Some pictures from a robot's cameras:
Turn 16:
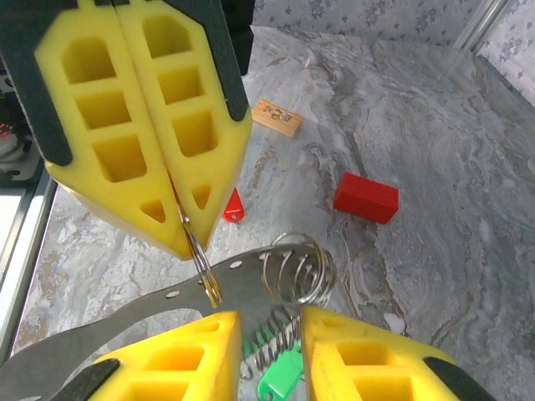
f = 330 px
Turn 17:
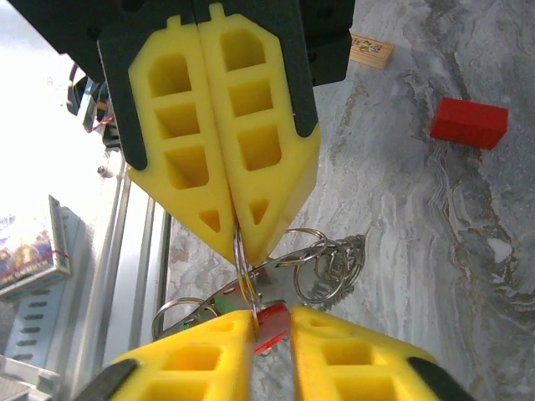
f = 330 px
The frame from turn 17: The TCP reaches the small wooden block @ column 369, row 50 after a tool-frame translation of 12.2 centimeters to the right, 6.9 centimeters up and 36.0 centimeters forward.
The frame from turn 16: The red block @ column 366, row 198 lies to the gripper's right.
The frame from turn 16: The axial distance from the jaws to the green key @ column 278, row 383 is 8.7 centimeters.
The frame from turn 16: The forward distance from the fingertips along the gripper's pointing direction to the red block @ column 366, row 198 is 22.7 centimeters.
